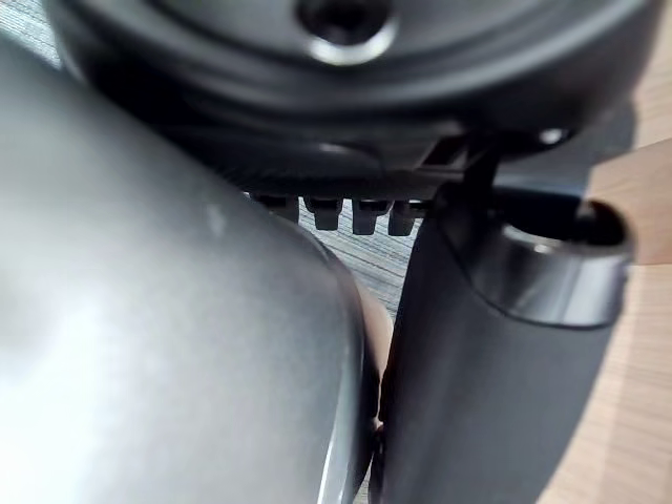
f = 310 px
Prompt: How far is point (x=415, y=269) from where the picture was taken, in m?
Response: about 0.059 metres

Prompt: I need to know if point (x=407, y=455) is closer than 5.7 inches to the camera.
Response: yes

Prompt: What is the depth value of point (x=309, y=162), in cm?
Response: about 5.7 centimetres

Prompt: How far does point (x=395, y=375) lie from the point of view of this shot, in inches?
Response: about 2.5 inches

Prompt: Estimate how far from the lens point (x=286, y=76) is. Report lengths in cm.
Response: about 4.2 centimetres

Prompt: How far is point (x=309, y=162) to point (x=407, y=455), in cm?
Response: about 5.9 centimetres

